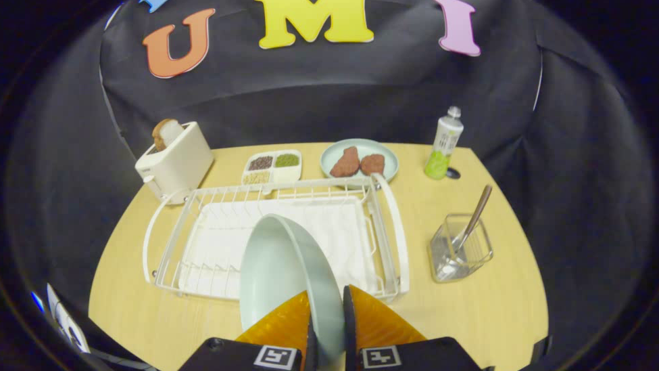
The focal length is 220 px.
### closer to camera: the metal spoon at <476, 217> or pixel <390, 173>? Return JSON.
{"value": "metal spoon at <476, 217>"}

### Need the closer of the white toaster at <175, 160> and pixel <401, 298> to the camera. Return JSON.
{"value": "pixel <401, 298>"}

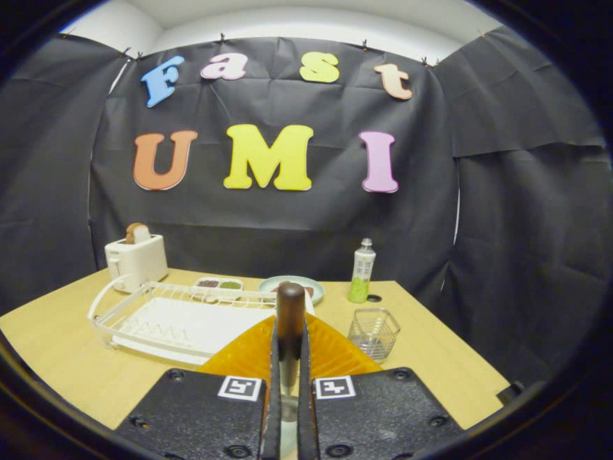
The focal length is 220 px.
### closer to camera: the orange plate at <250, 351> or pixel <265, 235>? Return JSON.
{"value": "orange plate at <250, 351>"}

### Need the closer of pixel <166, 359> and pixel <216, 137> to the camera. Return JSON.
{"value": "pixel <166, 359>"}

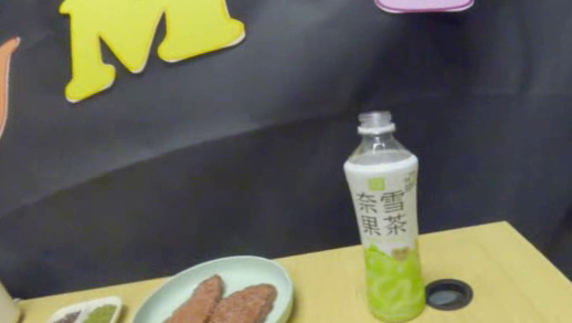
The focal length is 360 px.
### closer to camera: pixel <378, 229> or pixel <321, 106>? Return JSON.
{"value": "pixel <378, 229>"}

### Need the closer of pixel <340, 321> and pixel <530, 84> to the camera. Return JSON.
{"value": "pixel <340, 321>"}

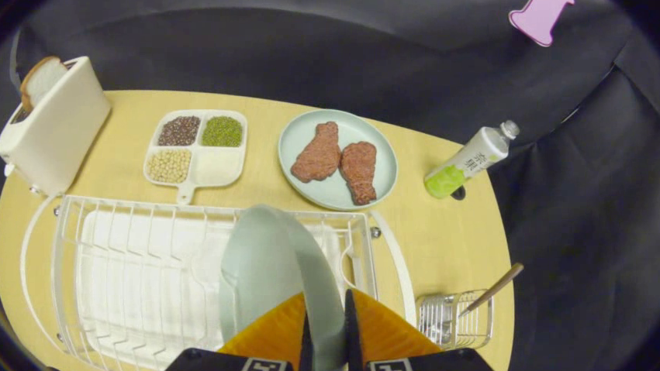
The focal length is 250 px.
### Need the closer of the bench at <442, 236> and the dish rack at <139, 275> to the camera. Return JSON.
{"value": "dish rack"}

